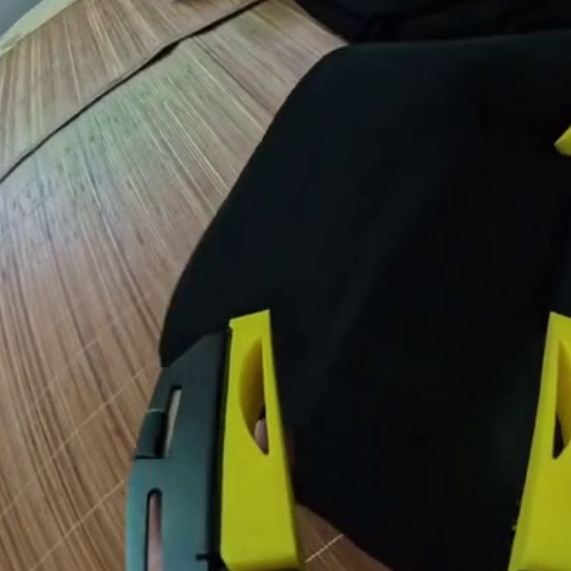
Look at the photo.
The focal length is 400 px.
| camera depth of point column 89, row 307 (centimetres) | 42.1 |
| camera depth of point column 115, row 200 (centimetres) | 47.7 |
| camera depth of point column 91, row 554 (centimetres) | 31.5 |
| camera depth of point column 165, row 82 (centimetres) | 55.4 |
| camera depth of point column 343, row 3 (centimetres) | 50.0 |
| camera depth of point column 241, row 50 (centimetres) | 53.6 |
